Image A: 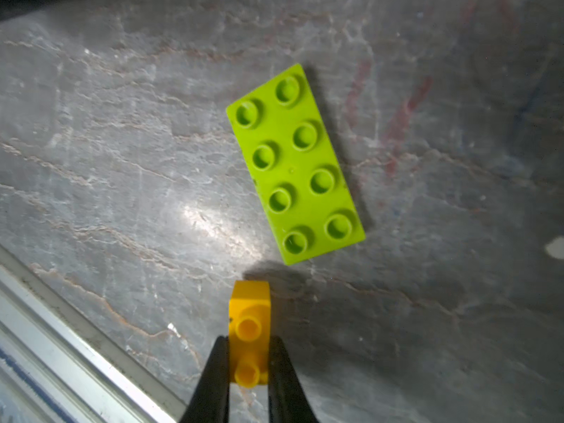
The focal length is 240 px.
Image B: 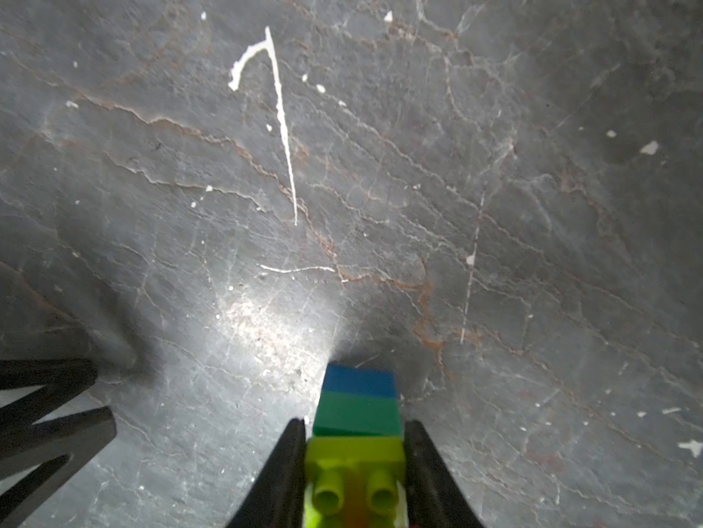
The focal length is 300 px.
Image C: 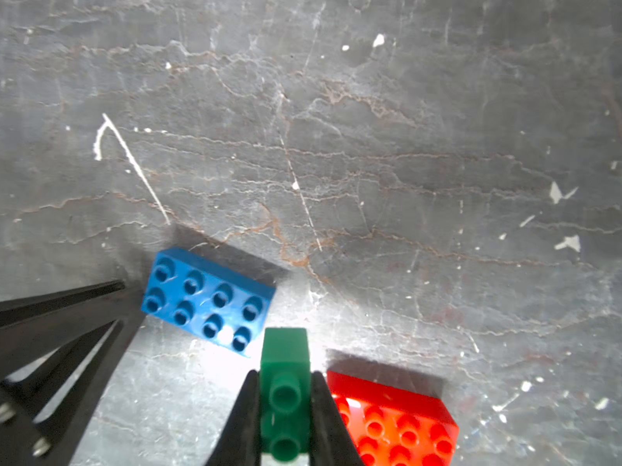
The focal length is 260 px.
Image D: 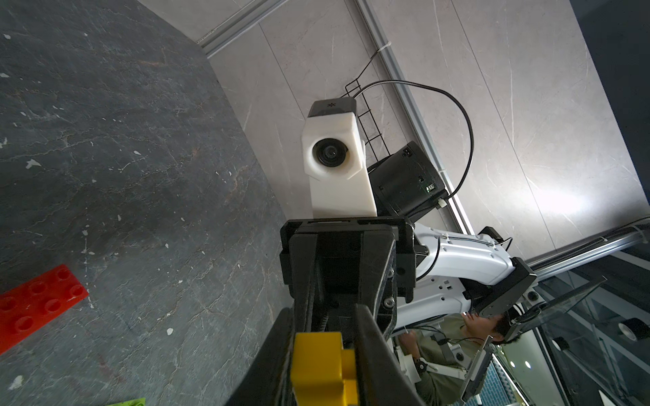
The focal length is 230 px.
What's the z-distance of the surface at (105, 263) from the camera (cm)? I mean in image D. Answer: 23 centimeters.
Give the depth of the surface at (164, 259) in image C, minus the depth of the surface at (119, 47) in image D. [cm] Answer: -25 centimeters.
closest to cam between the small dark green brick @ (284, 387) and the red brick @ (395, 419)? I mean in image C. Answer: The small dark green brick.
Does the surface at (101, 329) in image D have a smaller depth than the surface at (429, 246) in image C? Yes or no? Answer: No.
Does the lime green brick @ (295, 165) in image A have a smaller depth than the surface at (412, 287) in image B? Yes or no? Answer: Yes.
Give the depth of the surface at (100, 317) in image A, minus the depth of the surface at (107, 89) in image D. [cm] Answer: -19 centimeters.
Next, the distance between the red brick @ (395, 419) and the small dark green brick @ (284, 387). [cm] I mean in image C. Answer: 8 centimeters.
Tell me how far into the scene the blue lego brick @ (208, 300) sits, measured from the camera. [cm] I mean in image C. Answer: 13 centimeters.
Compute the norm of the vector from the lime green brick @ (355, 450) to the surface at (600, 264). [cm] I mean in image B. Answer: 12 centimeters.
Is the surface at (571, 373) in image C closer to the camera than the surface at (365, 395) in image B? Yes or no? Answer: No.
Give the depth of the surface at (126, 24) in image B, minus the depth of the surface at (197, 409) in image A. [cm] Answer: 5 centimeters.
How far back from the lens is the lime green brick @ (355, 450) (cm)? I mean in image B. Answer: 8 centimeters.
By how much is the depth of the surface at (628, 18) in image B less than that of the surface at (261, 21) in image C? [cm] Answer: 3 centimeters.
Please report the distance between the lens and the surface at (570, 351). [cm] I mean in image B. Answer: 12 centimeters.
